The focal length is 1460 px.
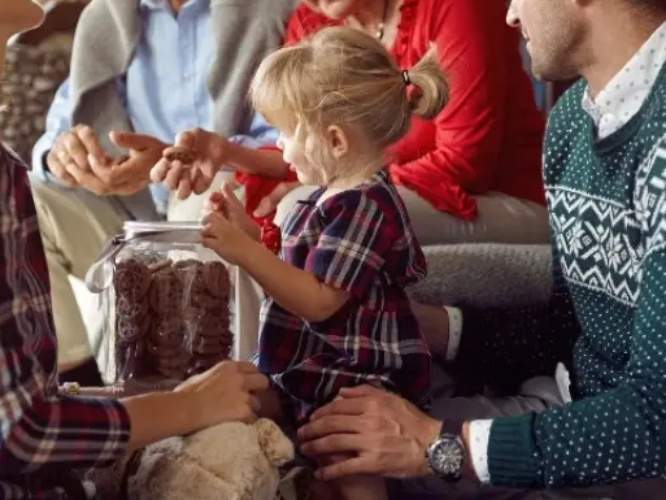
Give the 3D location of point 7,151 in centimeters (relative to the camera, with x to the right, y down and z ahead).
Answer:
(-31, -9, 139)

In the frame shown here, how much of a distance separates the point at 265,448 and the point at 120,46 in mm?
1538

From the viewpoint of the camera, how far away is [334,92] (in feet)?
5.84

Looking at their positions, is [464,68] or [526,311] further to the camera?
[464,68]

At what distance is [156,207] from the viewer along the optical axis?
2.92 meters

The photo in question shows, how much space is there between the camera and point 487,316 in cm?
203

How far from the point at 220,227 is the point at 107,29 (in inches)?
55.0

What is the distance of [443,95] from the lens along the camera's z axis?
1.92 meters

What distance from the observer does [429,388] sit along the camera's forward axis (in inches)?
74.2

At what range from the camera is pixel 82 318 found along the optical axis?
274 cm

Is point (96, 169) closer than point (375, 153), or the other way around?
point (375, 153)

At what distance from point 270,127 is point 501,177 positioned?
1.53ft

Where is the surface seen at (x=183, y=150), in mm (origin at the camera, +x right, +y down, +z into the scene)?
(-210, -141, 2064)

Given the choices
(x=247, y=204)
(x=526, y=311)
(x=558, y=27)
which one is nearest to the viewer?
(x=558, y=27)

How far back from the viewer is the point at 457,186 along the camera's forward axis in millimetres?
2391

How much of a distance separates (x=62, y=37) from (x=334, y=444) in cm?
189

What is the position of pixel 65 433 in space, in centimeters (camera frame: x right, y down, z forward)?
(-25, 17, 137)

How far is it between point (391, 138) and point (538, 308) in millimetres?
363

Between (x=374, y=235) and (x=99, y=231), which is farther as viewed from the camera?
(x=99, y=231)

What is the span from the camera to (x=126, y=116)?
2.96 meters

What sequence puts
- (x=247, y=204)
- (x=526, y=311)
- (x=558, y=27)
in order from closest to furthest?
(x=558, y=27) < (x=526, y=311) < (x=247, y=204)

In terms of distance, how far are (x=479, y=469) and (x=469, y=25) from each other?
3.67 ft

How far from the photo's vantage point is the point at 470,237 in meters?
2.35
